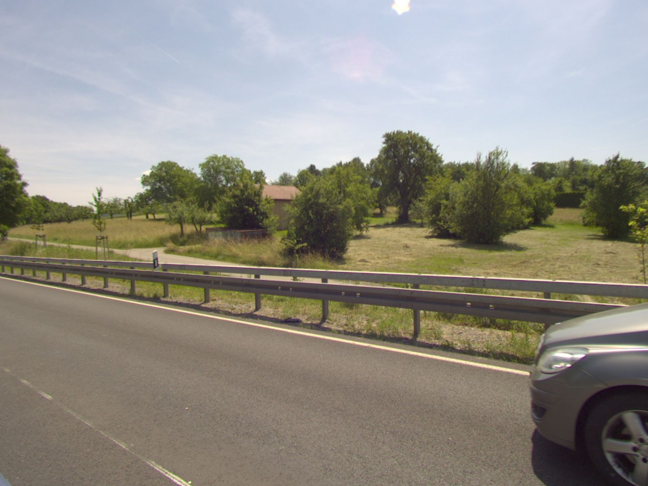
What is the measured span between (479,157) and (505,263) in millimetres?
13647

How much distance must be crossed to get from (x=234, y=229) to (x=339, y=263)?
1258 cm

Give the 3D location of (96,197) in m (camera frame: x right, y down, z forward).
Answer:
(-13.73, -2.67, 26.85)

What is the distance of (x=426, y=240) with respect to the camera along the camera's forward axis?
43.0m

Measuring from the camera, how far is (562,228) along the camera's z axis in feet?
206

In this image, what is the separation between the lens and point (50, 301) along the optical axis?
486 inches

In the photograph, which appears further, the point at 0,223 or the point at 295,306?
the point at 0,223

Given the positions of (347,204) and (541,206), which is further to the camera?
(541,206)

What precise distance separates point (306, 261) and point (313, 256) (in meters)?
2.41

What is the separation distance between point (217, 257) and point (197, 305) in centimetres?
2083

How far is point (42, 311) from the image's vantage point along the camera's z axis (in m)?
10.4

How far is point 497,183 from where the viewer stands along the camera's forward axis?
117 feet

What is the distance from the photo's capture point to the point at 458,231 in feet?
127

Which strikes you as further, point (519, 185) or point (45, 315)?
point (519, 185)

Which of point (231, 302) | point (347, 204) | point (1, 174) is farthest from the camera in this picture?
point (1, 174)

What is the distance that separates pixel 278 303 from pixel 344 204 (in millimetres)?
17927

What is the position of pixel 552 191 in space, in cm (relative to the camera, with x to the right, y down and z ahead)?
(3315, -728, 6423)

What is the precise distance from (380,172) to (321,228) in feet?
162

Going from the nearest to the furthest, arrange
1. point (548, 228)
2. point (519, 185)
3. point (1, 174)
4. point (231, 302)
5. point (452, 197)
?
point (231, 302) < point (519, 185) < point (452, 197) < point (1, 174) < point (548, 228)

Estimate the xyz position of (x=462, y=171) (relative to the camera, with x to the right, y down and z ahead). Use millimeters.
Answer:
(12338, -6213, 39368)

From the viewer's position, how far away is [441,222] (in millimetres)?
44193

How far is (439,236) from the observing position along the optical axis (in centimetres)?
4462

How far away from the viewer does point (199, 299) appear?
1187cm
